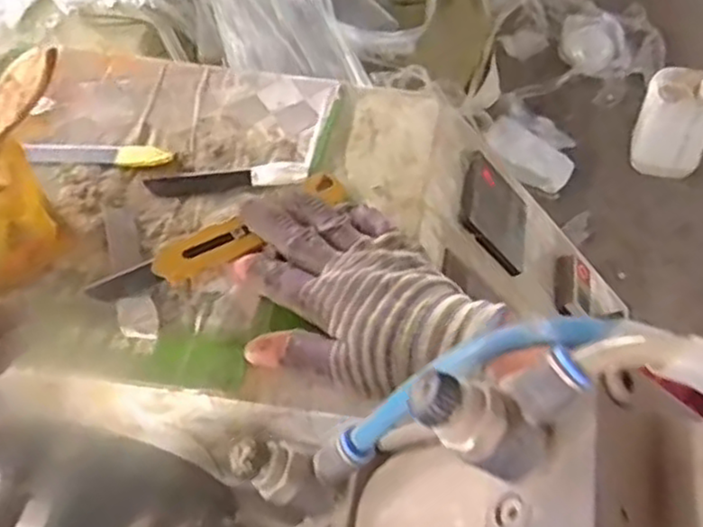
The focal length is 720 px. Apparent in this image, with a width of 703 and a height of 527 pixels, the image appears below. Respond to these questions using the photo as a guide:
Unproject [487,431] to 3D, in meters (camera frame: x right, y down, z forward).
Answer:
(0.035, 0.043, 0.182)

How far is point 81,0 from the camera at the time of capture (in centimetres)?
174.6

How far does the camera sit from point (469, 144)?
54.5 centimetres

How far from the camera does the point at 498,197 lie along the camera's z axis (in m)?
0.541

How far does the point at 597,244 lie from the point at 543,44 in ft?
2.266

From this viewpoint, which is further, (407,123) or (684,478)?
(407,123)

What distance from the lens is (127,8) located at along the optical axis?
68.78 inches

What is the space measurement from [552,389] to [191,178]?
37.2cm

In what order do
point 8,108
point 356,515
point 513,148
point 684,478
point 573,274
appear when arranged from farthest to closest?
point 513,148, point 573,274, point 8,108, point 356,515, point 684,478

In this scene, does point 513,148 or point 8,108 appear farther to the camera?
point 513,148

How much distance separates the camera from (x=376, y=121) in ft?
1.749

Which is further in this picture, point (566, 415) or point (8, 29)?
point (8, 29)

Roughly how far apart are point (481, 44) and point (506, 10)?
0.641 ft

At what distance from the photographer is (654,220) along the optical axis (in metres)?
1.840

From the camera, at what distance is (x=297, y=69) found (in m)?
1.820

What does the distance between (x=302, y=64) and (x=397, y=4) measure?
375mm

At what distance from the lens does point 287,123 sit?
1.747 ft

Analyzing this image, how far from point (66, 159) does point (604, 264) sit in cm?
158.0

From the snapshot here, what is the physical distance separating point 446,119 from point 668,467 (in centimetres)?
39.5

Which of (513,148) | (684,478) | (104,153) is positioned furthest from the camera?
(513,148)

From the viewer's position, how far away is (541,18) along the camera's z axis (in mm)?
2152

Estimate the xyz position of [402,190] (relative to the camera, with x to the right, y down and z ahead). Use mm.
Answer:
(36, -50, 489)

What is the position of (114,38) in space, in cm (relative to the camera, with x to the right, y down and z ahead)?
(-56.0, -53.8, 177.7)
